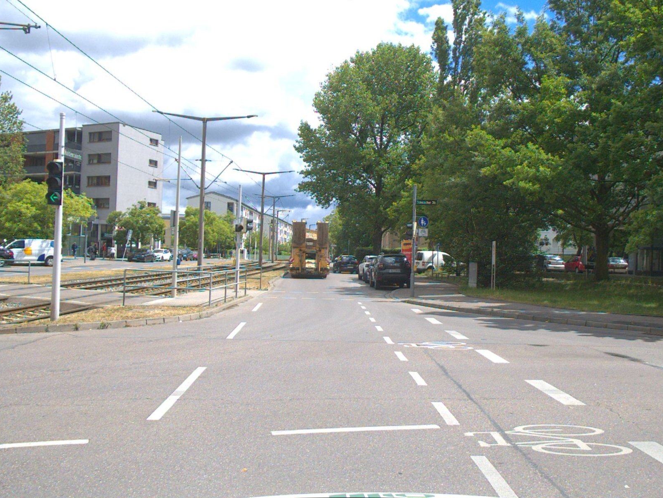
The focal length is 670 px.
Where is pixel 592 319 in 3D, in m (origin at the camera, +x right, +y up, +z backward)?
(6.59, -1.69, -16.73)

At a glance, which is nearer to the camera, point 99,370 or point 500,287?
point 99,370

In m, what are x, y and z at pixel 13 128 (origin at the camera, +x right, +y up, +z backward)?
(-34.77, 12.48, -73.80)

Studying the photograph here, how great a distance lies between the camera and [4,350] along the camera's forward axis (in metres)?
10.6

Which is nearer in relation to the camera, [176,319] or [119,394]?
[119,394]

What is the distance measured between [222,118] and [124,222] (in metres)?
37.2

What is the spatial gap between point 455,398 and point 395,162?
2201 inches

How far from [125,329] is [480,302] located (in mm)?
12409

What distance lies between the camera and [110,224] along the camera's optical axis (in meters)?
77.0

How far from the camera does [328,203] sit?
2570 inches

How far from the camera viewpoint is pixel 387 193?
6215 centimetres

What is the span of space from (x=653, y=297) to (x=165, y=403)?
2058 cm

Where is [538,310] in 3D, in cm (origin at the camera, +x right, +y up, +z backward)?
(597, -168, -1912)

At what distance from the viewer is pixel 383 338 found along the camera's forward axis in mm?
12769

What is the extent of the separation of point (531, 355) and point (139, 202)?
7151 centimetres

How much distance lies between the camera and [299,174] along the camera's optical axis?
221 feet

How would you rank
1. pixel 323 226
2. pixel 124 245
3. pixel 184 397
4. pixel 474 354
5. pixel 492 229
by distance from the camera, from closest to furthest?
1. pixel 184 397
2. pixel 474 354
3. pixel 492 229
4. pixel 323 226
5. pixel 124 245

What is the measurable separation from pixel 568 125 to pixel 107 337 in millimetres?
18858

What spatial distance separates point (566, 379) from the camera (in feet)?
28.0

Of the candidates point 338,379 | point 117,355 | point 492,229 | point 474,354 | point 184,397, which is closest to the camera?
point 184,397

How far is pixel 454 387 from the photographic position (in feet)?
26.6

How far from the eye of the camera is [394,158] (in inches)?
2431

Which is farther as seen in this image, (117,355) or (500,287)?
(500,287)
